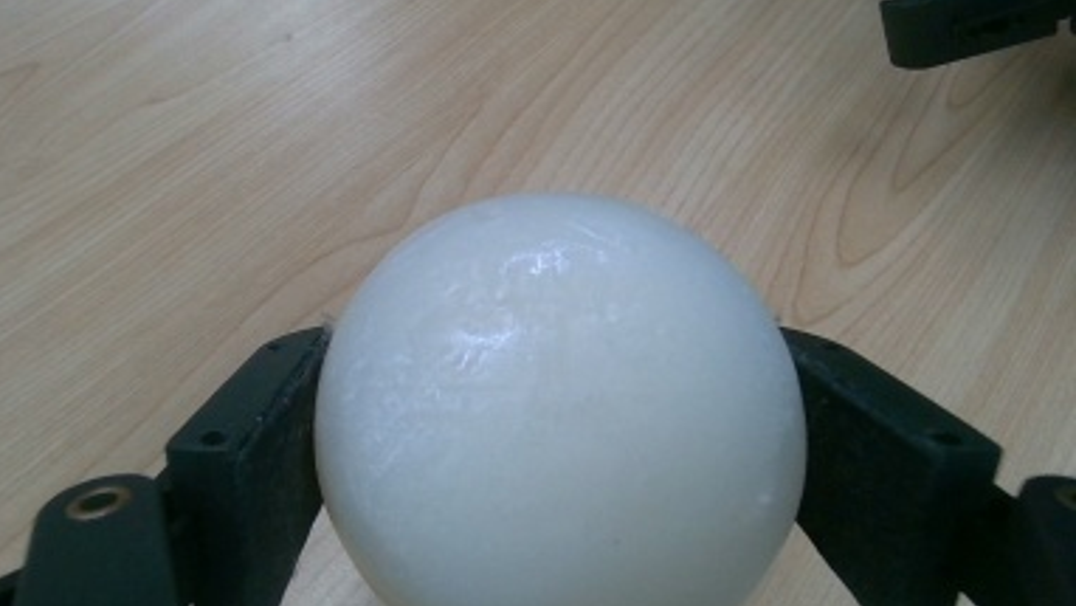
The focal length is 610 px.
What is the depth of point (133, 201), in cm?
20.4
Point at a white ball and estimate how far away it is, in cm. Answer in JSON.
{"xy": [564, 429], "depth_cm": 6.7}
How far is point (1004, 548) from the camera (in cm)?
6.2
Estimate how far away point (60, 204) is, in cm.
20.4
